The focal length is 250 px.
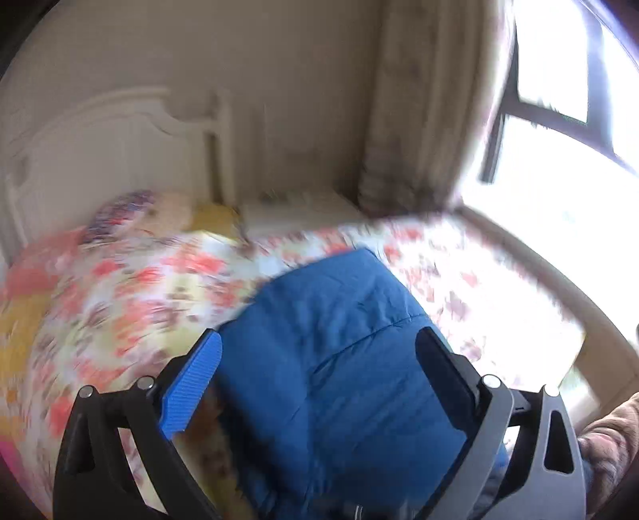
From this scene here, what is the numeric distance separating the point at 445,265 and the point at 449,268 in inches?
0.46

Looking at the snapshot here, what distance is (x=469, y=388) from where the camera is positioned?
0.203ft

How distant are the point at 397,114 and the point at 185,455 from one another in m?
1.20

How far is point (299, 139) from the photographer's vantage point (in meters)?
1.10

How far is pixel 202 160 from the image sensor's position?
3.182 ft

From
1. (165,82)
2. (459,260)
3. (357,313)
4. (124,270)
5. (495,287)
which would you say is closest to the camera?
(357,313)

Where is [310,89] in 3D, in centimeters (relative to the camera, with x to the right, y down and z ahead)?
(-3.4, -83.3, 96.8)

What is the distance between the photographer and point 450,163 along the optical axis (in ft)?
2.15

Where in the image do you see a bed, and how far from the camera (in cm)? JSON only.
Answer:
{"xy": [459, 280], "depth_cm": 46.9}

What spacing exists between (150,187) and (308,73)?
3.012 ft

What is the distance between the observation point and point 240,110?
3.023 ft

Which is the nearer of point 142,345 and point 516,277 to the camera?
point 142,345

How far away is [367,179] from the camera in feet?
3.53

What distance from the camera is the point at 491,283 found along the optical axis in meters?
0.46

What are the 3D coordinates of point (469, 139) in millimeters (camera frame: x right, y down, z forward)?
(457, -377, 574)

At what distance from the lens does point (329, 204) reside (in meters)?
1.13

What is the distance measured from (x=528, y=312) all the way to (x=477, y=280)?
14.7 cm

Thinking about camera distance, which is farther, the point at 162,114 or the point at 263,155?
the point at 263,155
